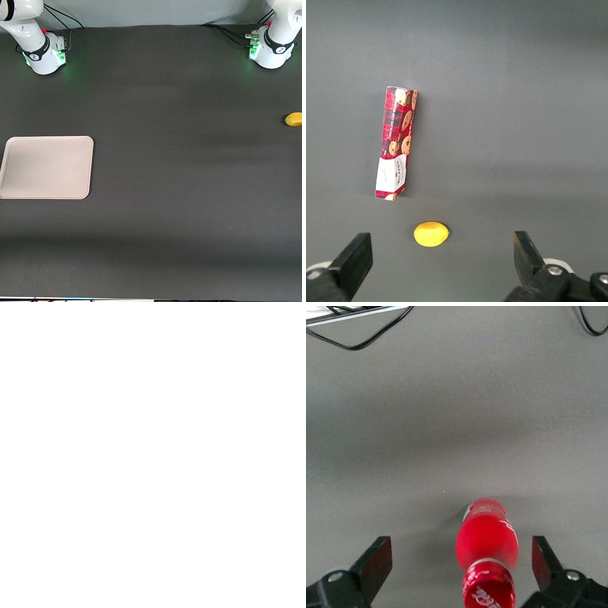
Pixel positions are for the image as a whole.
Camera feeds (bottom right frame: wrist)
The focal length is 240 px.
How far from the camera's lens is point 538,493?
298mm

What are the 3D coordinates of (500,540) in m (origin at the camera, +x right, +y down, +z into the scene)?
(0.031, 0.060, 0.171)

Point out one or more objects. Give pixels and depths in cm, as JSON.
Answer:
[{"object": "red coke bottle", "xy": [487, 540], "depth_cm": 17.0}]

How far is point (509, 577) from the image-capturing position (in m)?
0.126

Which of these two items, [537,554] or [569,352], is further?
[569,352]

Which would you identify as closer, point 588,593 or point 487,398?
point 588,593

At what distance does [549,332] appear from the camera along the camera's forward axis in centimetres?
30.1

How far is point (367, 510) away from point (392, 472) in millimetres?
58

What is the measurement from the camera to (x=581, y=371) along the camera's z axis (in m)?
0.297

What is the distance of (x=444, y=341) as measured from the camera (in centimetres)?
31.3

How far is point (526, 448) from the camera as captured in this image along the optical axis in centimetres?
30.1

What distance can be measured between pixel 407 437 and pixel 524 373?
170 mm

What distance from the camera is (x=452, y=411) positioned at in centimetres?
31.0

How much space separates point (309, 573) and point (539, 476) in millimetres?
317

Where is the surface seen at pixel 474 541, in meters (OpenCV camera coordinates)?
(0.013, 0.061, 0.174)

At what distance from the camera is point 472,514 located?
0.221 metres

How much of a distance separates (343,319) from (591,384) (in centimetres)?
33.3

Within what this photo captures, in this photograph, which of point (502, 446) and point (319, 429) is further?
point (319, 429)
